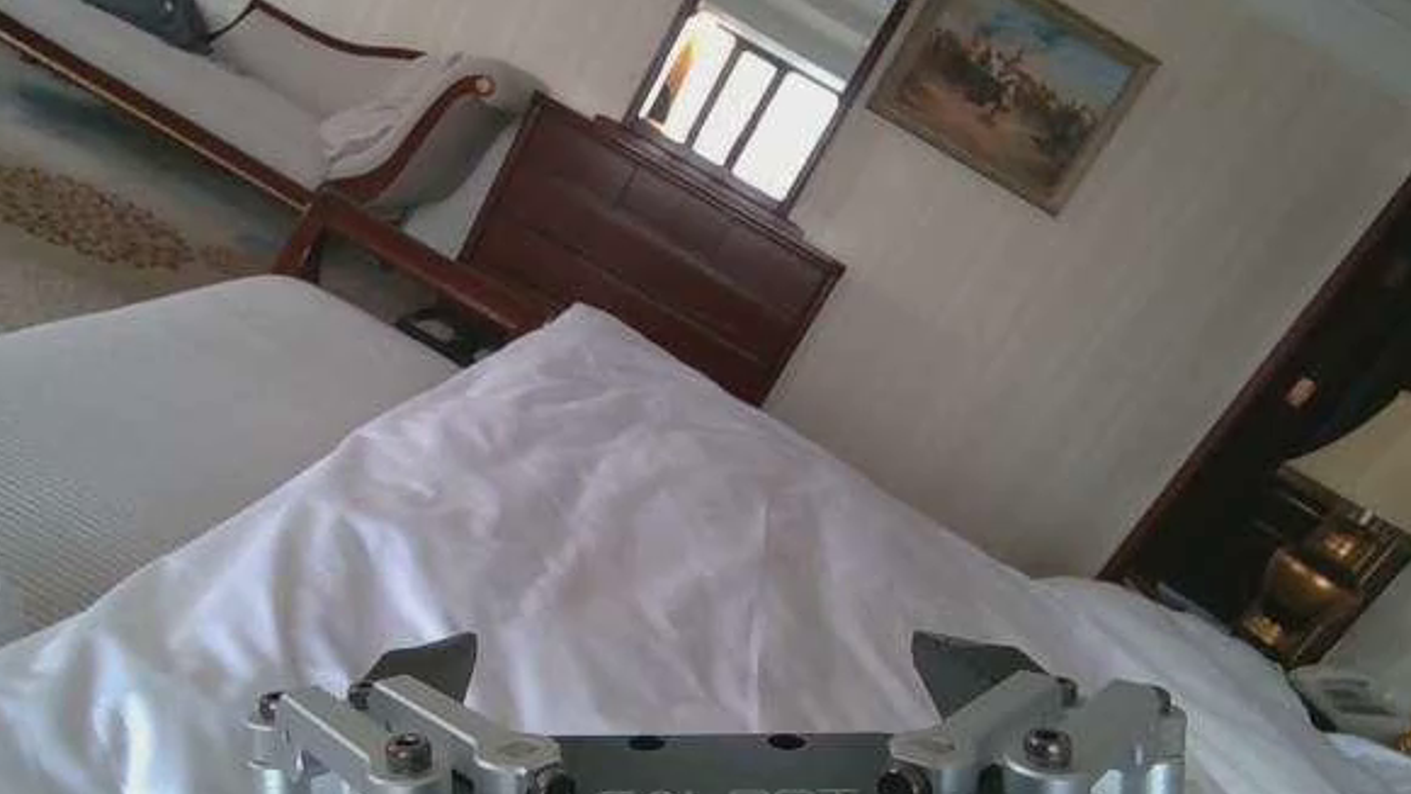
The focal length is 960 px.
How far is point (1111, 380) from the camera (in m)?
3.56
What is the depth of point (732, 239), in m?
3.12
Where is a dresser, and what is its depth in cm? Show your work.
Pixel: (601, 219)
Opposite edges: (500, 172), (803, 332)
Span in pixels = √((803 − 500)² + (332 − 172)²) = 343 px
Actual span ≈ 112.5 cm
Depth = focal length × actual span ÷ span in pixels = 960 × 112.5 ÷ 343 = 314.9 cm
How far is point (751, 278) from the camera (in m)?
3.14
